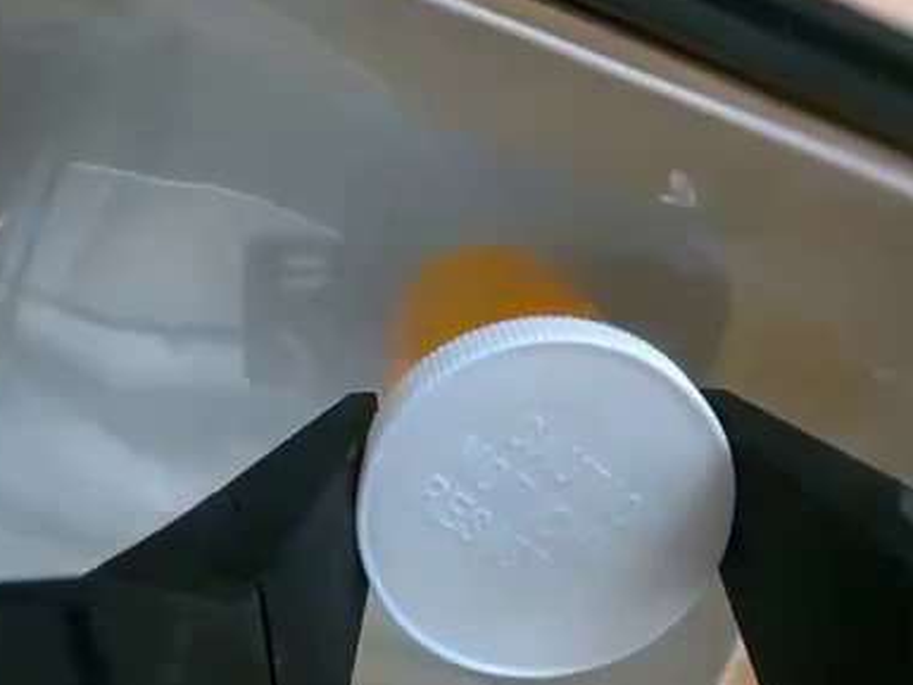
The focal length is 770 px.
**Question:** Would you mind estimating how wide the white cap seen at 545,491 is? Round it.
**Answer:** 4 centimetres

**Question:** What is the depth value of the white cap seen at 545,491? Round it.
**Answer:** 9 centimetres

